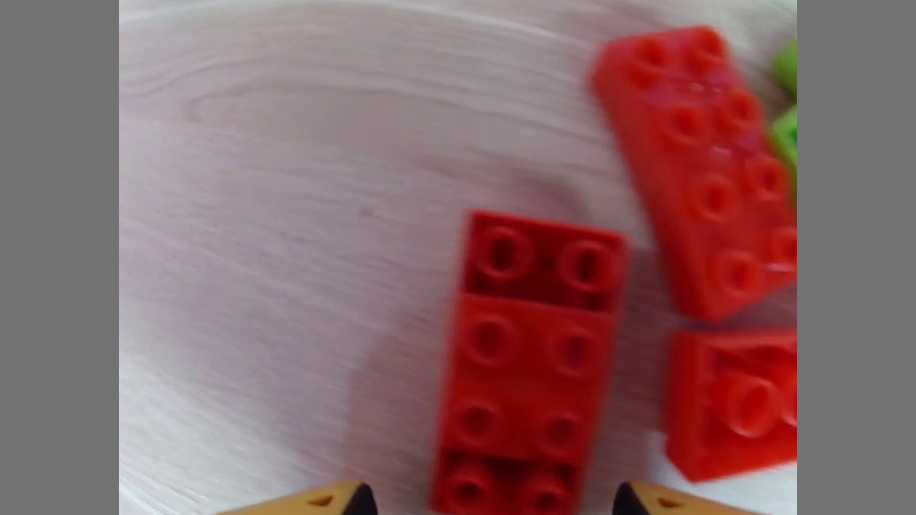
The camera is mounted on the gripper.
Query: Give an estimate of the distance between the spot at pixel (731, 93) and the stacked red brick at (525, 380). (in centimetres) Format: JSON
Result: {"estimate_cm": 7.6}
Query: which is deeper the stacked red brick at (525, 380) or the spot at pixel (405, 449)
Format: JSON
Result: {"estimate": "spot at pixel (405, 449)"}
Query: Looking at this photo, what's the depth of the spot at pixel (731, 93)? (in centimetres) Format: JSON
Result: {"estimate_cm": 7.6}
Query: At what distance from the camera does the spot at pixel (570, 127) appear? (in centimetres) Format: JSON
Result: {"estimate_cm": 10.1}
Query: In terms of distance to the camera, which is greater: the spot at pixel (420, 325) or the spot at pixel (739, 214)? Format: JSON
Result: {"estimate": "spot at pixel (420, 325)"}
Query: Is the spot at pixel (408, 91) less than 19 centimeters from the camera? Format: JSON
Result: {"estimate": true}
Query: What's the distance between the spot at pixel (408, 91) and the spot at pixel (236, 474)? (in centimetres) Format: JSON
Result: {"estimate_cm": 11.8}
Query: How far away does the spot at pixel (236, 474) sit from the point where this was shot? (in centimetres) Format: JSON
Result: {"estimate_cm": 10.6}
